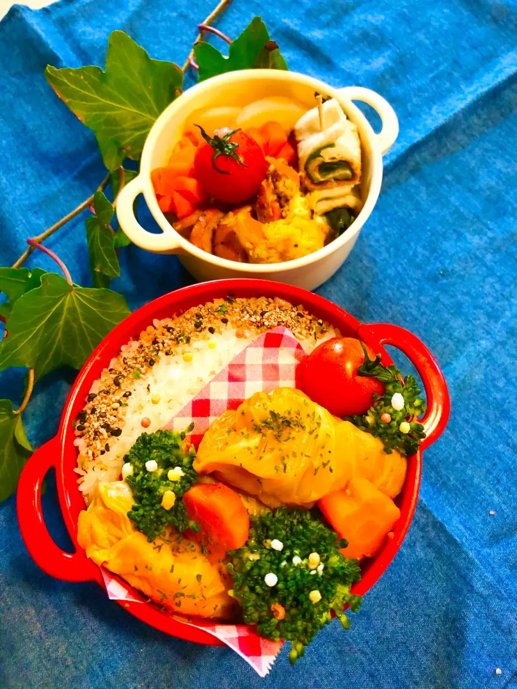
Operator: Work out how far the bento lunch box at pixel (99, 361) is from the camera's viewpoint. Give it in millimeters. Digits only.
Robot: 326
Operator: Assess if the chikuwa roll is at a larger distance from the camera than the broccoli floret at pixel (293, 577).
Robot: Yes.
Operator: The white ceramic bowl at pixel (240, 96) or the cherry tomato at pixel (339, 378), farther from camera?
Robot: white ceramic bowl
